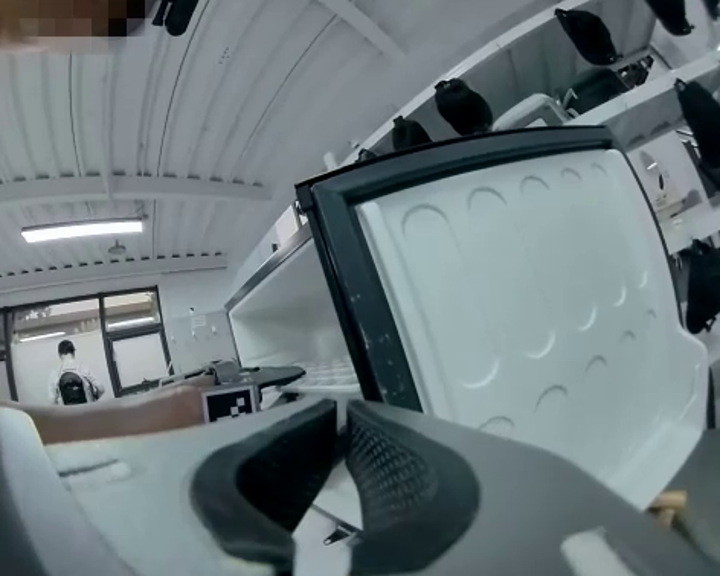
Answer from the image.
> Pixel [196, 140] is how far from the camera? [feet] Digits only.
4.8
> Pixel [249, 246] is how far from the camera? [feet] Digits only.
10.9
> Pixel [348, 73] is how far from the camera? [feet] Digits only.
4.7
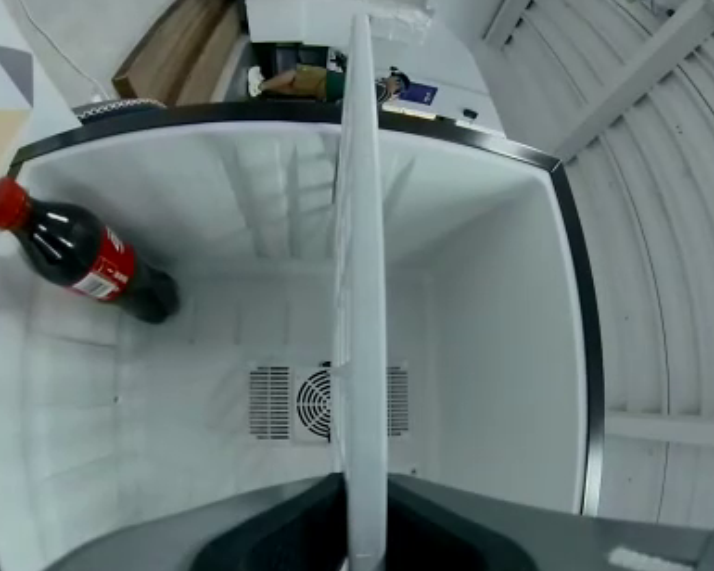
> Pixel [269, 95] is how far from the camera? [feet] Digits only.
8.8
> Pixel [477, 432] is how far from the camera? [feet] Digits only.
0.8
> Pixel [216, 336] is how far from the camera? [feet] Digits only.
1.0
